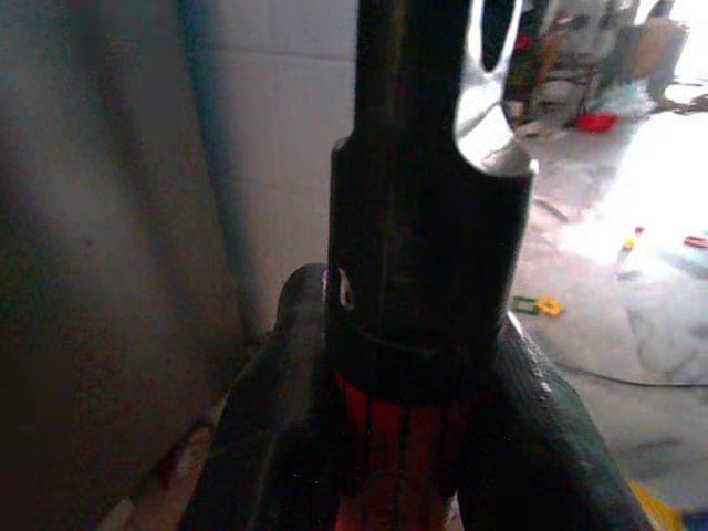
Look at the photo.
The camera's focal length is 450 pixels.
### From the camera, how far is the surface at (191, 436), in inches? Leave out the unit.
35.9

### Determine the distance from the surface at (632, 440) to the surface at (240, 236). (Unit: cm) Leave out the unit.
89.1

